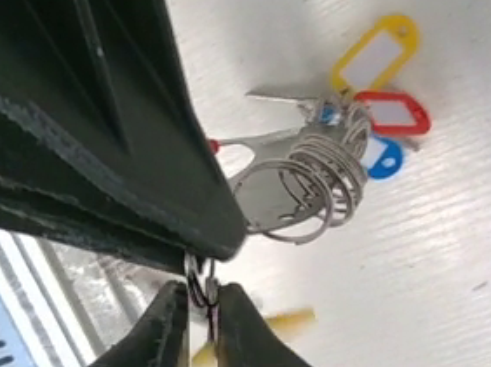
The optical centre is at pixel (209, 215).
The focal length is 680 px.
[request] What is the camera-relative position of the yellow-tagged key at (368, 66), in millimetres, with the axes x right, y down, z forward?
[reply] [75, -70, 319]
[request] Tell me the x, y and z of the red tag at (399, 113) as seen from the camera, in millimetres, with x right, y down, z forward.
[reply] [90, -48, 320]
